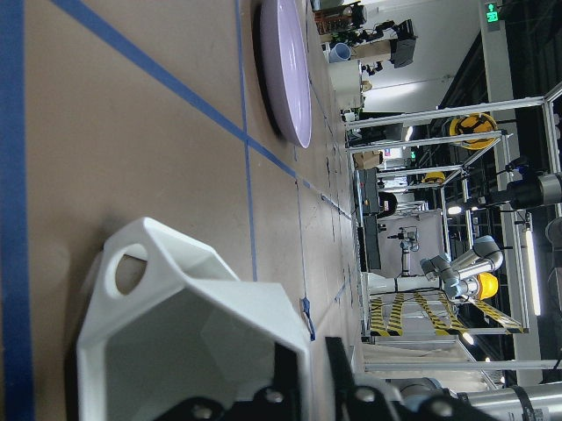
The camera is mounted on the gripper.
i need the depth for pixel x=320, y=331
No need to be exact. Along the camera's viewing axis, pixel x=320, y=331 is 69 centimetres out.
Compute the depth of pixel x=512, y=199 in camera coordinates. No need to be exact. Pixel x=512, y=199 appears at a camera distance of 99 centimetres.
What's the depth to pixel x=307, y=207? No need to be exact. The camera sees pixel x=307, y=207 at a depth of 67 centimetres.
